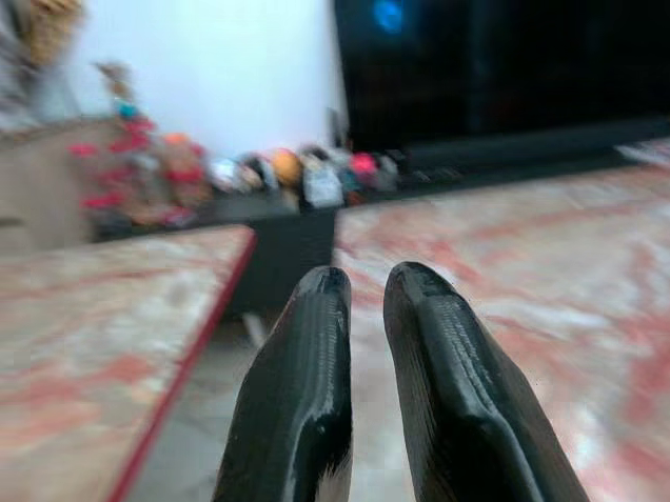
Q1. Camera-to-spot at (x=569, y=413) range (centimetres)? Round it. Just the number.
A1. 28

Q2. Give me the depth of the spot at (x=43, y=386). I need it in centimetres. Round it. Just the number.
A2. 41

Q3. The spot at (x=446, y=356) is how far from the camera (centimetres)? Round it. Just the number.
A3. 6

Q4. distance camera the spot at (x=413, y=463)
I need it in centimetres. Round it. Just the number.
A4. 7

Q5. Tell me the distance from the camera to the spot at (x=498, y=235). I need it in centimetres. Round it. Just the number.
A5. 54

Q6. Which one is farther, camera-wise: the spot at (x=465, y=330) or the spot at (x=324, y=184)?
A6. spot at (x=324, y=184)

Q7. For the log: distance between the spot at (x=324, y=184) and the spot at (x=43, y=386) (centimetres)? Round it. Just the number.
A7. 89

